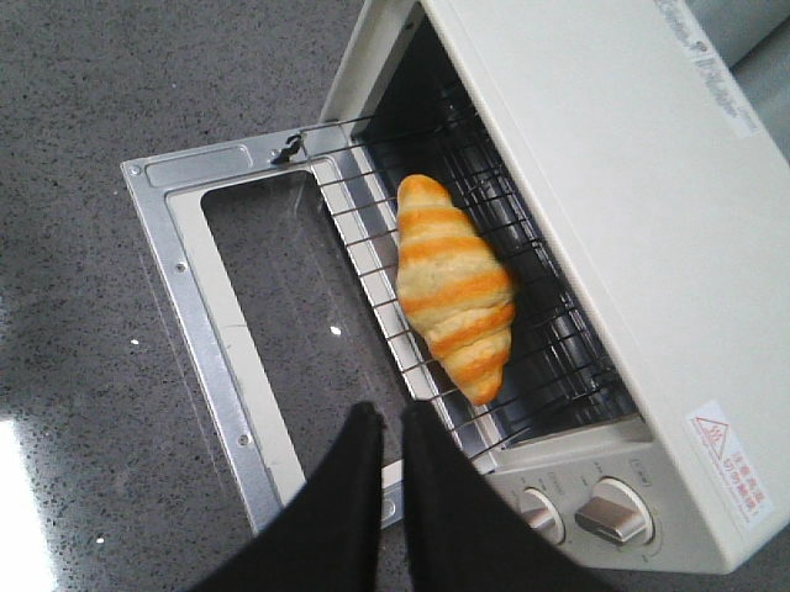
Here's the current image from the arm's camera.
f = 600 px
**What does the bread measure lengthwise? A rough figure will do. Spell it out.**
twelve centimetres

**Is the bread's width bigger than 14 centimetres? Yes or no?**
no

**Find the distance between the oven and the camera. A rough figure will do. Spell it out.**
thirty-three centimetres

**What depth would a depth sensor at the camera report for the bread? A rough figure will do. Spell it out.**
thirty-six centimetres

